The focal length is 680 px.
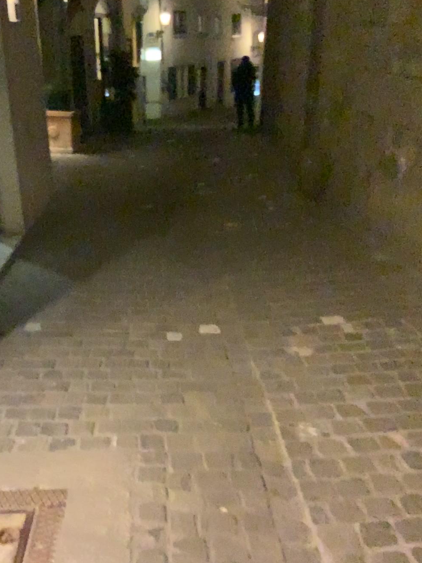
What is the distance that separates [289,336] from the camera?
10.7ft

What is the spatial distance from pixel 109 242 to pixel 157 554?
121 inches

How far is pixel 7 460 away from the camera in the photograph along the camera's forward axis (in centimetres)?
222

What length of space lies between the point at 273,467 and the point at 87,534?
2.21ft

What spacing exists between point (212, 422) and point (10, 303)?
1539 millimetres

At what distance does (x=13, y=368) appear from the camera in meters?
2.87

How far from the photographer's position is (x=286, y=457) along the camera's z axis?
91.0 inches

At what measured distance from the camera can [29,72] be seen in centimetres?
485

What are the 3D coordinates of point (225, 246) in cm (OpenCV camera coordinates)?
(10, -24, 471)

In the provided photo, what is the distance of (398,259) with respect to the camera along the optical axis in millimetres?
4302

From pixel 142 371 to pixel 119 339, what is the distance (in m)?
0.36

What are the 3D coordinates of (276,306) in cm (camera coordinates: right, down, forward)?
(35, 14, 364)

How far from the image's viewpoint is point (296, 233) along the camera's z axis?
5.01 metres

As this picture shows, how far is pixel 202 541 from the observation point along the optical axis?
1902mm

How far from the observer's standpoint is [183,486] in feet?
6.99

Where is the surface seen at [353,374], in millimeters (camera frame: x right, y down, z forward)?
(598, 391, 2877)
